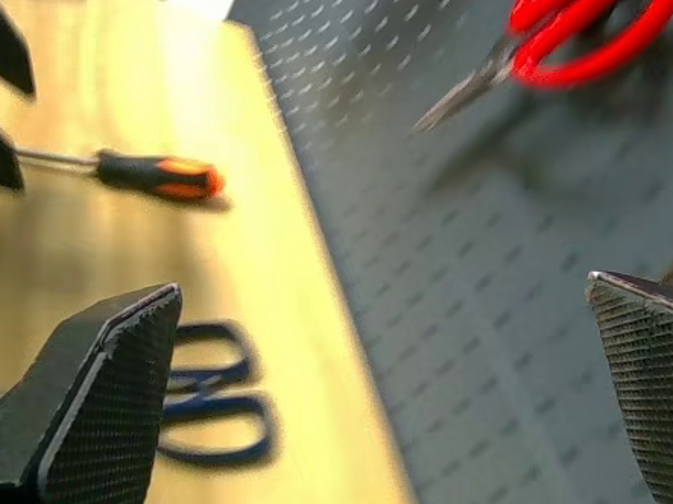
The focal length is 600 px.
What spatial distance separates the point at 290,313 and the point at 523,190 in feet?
0.521

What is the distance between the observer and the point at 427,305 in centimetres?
35.6

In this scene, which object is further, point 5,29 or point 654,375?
point 5,29

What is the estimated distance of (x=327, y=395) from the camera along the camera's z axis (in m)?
0.343

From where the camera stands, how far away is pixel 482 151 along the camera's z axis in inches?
12.75

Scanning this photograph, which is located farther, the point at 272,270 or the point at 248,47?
the point at 248,47

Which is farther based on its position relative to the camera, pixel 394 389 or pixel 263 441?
pixel 394 389

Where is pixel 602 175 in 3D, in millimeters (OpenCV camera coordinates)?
(113, -33, 257)

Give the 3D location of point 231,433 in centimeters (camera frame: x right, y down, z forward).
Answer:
(-5.4, 9.3, 30.4)

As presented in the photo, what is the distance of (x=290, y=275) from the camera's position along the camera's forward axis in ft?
1.297

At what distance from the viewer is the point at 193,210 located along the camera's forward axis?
1.327 feet

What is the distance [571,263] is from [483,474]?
0.115 meters

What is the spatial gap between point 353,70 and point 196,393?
26.5 centimetres

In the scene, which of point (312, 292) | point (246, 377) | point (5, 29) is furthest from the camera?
point (312, 292)

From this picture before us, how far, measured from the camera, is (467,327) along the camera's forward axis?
0.323 m

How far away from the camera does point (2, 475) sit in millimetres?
56

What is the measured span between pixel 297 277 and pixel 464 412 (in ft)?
0.461

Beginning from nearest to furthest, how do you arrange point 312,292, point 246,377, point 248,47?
1. point 246,377
2. point 312,292
3. point 248,47

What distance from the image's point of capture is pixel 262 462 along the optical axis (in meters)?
0.300

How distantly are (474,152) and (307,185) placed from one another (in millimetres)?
193

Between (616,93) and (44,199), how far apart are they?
310mm

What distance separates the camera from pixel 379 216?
41.0 centimetres

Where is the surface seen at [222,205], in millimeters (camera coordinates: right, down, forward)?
(-80, -32, 418)
